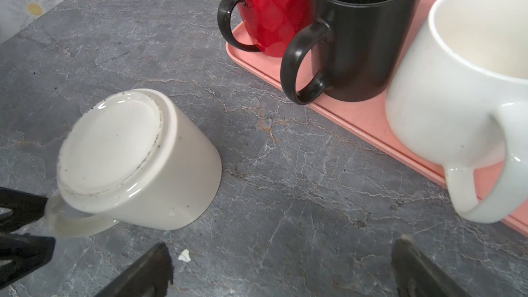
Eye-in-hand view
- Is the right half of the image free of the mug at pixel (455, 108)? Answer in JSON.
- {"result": "no"}
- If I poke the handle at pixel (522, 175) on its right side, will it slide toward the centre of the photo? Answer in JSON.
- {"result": "yes"}
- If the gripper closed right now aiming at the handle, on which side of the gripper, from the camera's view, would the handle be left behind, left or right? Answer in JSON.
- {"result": "right"}
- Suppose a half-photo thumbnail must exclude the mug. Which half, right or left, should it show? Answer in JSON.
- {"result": "left"}
